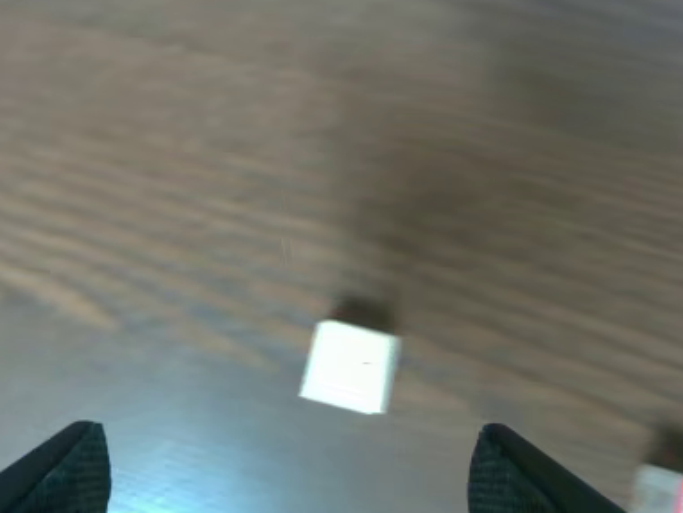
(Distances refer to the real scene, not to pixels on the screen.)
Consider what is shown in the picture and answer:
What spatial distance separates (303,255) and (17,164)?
0.489 feet

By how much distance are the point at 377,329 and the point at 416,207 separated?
5.9cm

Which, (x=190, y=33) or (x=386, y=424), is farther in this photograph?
(x=190, y=33)

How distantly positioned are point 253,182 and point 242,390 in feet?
0.31

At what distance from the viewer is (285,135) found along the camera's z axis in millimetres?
277

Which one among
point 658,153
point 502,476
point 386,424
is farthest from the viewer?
point 658,153

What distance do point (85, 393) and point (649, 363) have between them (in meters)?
0.25

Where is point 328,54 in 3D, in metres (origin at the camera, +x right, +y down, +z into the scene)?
(-0.007, -0.099, 0.285)

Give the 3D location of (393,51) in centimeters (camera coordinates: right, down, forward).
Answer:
(2.5, -10.0, 28.6)

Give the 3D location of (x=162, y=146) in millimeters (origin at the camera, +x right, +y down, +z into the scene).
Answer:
(-87, -53, 274)

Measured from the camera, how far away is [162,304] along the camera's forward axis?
26.1 cm

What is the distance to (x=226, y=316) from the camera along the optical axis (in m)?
0.26

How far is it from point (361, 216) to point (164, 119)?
10.7 cm

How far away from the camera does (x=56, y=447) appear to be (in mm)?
78

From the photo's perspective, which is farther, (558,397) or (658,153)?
(658,153)

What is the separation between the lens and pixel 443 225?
271 millimetres

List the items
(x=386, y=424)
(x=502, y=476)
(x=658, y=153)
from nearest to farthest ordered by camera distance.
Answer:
(x=502, y=476) < (x=386, y=424) < (x=658, y=153)

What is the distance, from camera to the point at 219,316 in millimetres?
260

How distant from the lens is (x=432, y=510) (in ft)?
0.81

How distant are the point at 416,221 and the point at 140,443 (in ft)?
0.52

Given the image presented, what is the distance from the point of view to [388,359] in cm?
22.9

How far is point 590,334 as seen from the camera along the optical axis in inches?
10.36

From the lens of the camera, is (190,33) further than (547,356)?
Yes
